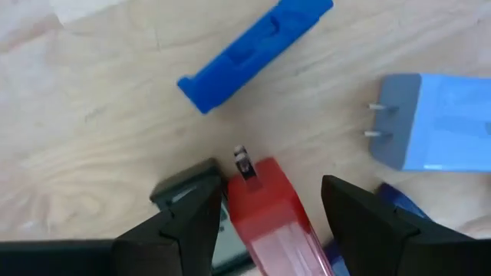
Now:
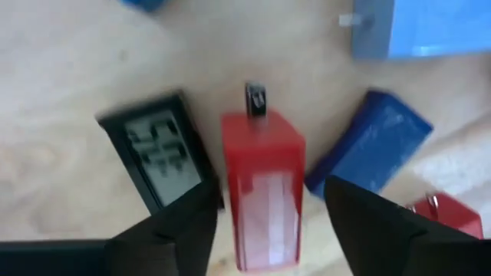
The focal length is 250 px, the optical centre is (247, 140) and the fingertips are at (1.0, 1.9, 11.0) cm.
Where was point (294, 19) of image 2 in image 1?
[325, 123]
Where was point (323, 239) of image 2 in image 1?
out of view
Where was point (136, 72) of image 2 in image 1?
[187, 146]
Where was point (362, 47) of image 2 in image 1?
[381, 155]
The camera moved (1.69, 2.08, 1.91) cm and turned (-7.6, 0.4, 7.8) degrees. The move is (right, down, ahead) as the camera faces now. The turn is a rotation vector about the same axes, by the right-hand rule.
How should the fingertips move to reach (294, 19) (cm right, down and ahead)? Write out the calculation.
Match in image 1: (325, 123)
Lens distortion: small
With the camera's turn undone = (325, 123) rotated by (7.6, -0.4, -7.8) degrees = (319, 79)
Shift in y = 79 − 19 = 60 px
Pixels from centre = 79 − 140 = -61 px
Depth = (focal length × move down − pixels from centre × move ahead) / shift = (250 × 2.08 − (-61) × 1.91) / 60 = (520 − (-116.51)) / 60 = 636.51 / 60 = 10.6 cm
Right of the camera = (x − centre x) × depth / focal length = (294 − 247) × 10.6 / 250 = 2.0 cm
Down from the camera = (y − centre y) × depth / focal length = (19 − 140) × 10.6 / 250 = -5.1 cm
Offset = (right, down, depth) − fingertips = (2.0, -5.1, 10.6) − (1.0, 1.9, 11.0) = (1.0, -7.0, -0.4) cm
Between the fingers? no
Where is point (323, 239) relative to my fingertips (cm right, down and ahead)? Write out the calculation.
Match in image 1: out of view, so can't triangulate
Estimated depth ≈ 16.2 cm
Right of the camera = (x − centre x) × depth / focal length = (323 − 247) × 16.2 / 250 = 4.9 cm
Down from the camera = (y − centre y) × depth / focal length = (239 − 140) × 16.2 / 250 = 6.4 cm
Offset = (right, down, depth) − fingertips = (4.9, 6.4, 16.2) − (1.0, 1.9, 11.0) = (3.9, 4.5, 5.2) cm
Between the fingers? no
